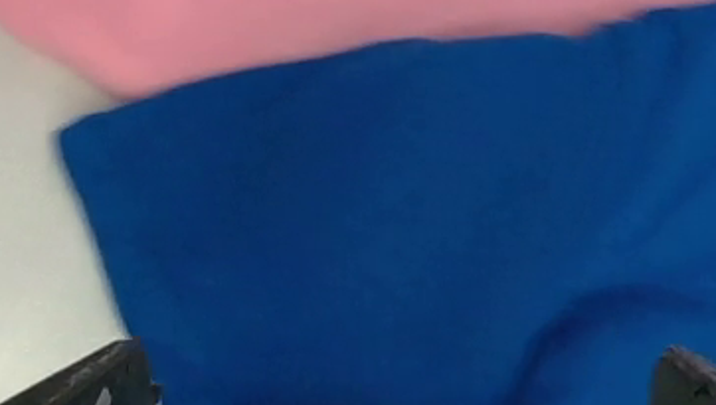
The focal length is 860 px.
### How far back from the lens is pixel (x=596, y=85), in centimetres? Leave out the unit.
32.5

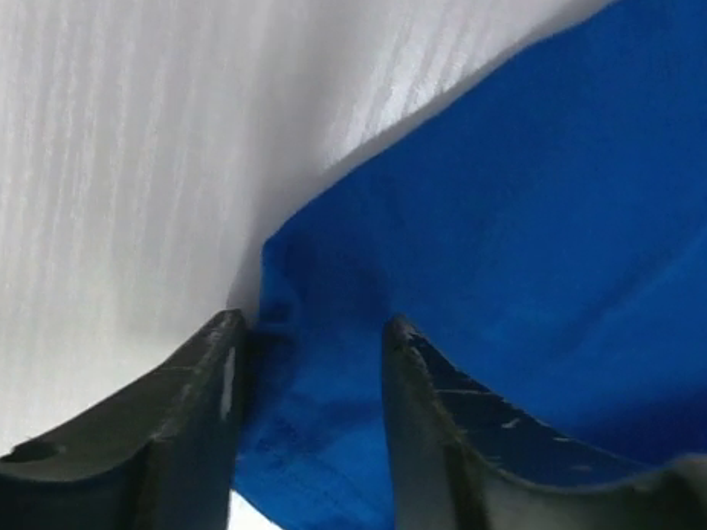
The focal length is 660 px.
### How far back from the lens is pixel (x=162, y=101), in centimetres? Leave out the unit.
12.6

